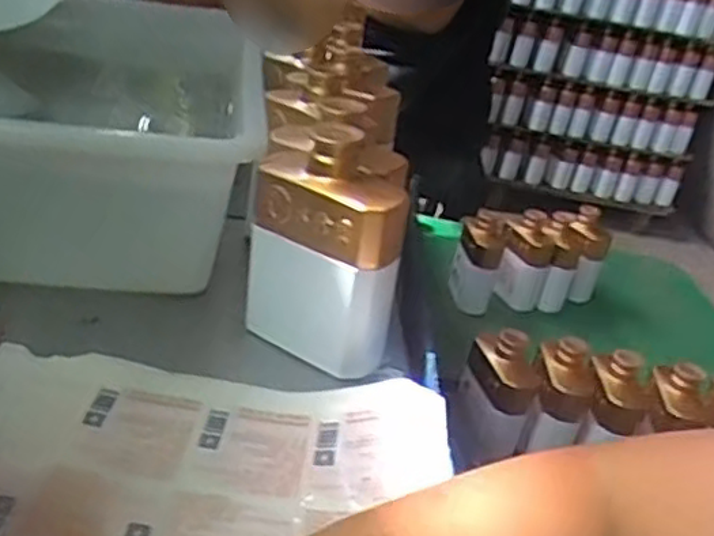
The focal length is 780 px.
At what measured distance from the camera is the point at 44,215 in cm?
63.0

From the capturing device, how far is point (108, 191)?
1.985 ft

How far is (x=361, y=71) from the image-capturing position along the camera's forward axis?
0.844 meters

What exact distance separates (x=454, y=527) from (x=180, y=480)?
0.213 m

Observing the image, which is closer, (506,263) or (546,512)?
(546,512)

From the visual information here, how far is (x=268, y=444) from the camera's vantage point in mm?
498

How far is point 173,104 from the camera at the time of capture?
3.293ft

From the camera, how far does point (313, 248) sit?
0.537 m

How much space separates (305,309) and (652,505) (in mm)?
332

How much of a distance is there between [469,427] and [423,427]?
61.3 centimetres

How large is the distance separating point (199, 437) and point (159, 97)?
65.1cm

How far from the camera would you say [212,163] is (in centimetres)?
56.6

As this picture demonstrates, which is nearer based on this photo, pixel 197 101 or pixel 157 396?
pixel 157 396

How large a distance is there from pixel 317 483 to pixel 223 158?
0.788 feet

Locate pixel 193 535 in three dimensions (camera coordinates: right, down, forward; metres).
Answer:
(-0.089, 0.146, 0.425)

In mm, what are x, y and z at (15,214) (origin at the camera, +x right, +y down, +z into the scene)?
(-282, -44, 634)

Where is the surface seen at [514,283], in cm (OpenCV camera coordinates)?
(29.2, 2.9, 146.6)

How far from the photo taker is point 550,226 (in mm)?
1456

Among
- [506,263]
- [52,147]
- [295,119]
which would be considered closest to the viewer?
[52,147]

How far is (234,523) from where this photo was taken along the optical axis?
1.435 ft

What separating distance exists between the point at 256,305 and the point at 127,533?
0.714 feet

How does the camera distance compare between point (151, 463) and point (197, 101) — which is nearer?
point (151, 463)

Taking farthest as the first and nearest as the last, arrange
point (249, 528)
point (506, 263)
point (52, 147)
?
point (506, 263)
point (52, 147)
point (249, 528)
